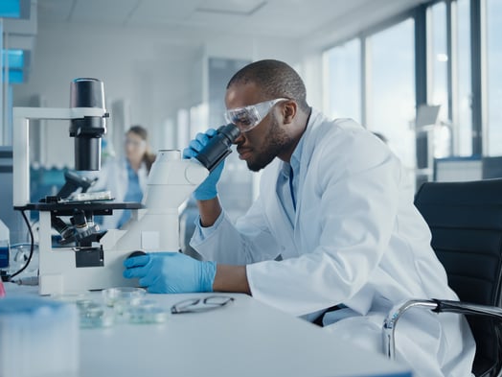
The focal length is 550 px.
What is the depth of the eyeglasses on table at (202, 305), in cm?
103.0
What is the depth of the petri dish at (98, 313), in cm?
90.8
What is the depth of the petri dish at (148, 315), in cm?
91.4
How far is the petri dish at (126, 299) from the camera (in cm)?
104.5
